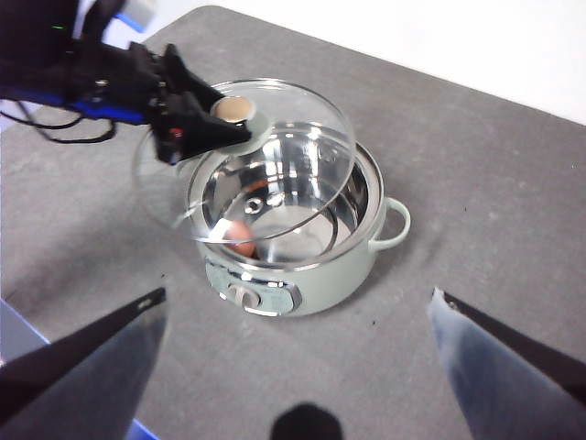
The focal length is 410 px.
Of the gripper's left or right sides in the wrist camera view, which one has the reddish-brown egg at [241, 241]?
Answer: Left
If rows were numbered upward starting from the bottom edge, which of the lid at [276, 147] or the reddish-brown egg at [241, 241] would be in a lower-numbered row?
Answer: The reddish-brown egg
